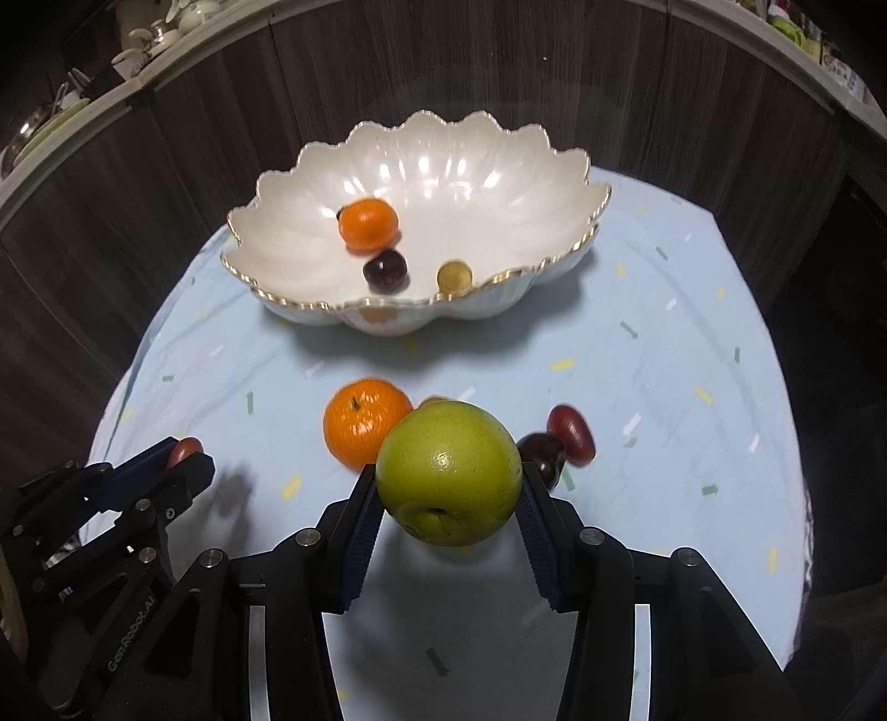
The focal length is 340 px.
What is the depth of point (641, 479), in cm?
15.5
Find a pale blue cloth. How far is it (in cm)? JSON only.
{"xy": [654, 331], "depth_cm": 20.2}
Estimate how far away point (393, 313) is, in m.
0.152
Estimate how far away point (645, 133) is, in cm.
35.3
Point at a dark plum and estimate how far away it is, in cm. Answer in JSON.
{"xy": [540, 449], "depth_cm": 14.9}
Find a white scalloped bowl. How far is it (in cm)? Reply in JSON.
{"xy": [488, 196], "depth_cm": 28.3}
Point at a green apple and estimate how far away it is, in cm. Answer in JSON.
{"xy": [448, 466], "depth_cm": 9.0}
